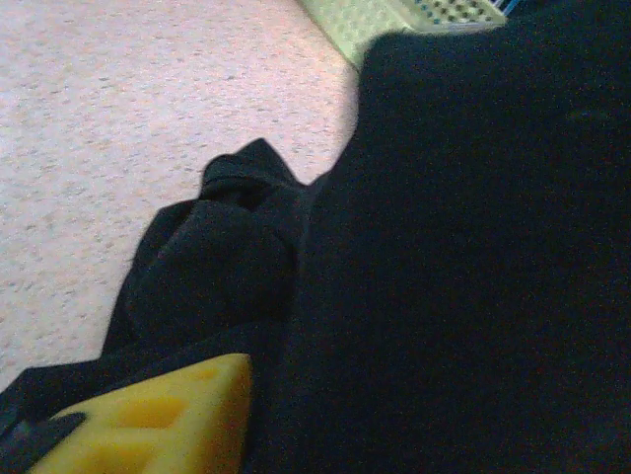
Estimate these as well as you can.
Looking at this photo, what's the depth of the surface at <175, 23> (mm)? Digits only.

371

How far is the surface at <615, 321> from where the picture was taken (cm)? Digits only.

4.6

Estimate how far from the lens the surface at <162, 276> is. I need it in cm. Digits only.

17.9

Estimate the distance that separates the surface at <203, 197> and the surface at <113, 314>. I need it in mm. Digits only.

77

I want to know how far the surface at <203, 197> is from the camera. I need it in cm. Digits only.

21.3

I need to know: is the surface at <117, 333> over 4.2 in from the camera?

Yes

